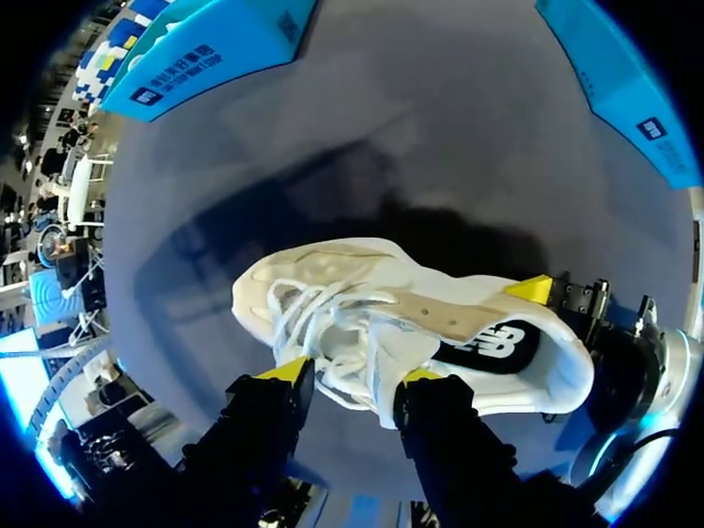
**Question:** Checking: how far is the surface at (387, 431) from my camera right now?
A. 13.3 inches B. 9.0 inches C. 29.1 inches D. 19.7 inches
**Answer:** B

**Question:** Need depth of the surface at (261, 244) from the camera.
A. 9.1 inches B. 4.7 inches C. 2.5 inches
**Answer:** A

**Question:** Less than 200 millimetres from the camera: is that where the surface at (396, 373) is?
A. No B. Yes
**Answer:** B

